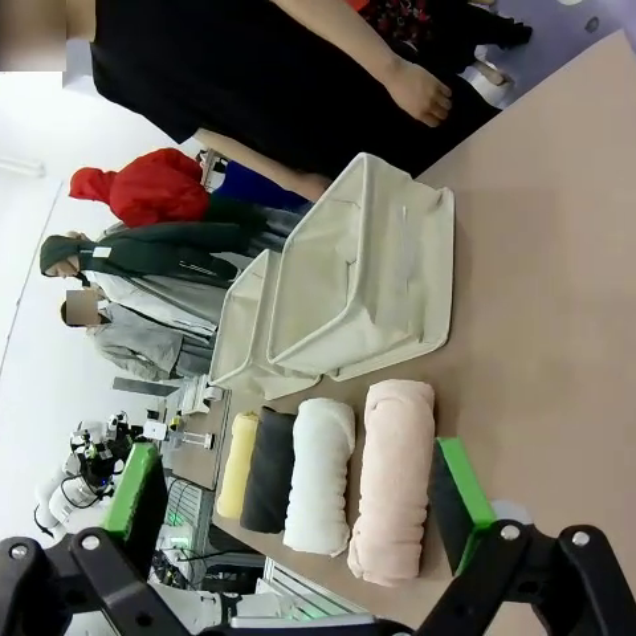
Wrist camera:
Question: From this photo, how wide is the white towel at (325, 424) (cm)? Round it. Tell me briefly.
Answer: Around 7 cm, I'd say.

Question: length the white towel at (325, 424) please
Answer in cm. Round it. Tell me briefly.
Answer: 21 cm, roughly.

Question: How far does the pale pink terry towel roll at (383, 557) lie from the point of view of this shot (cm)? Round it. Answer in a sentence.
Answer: I'd say 45 cm.

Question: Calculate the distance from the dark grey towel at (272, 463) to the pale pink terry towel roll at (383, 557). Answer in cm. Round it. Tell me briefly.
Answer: Straight line: 36 cm.

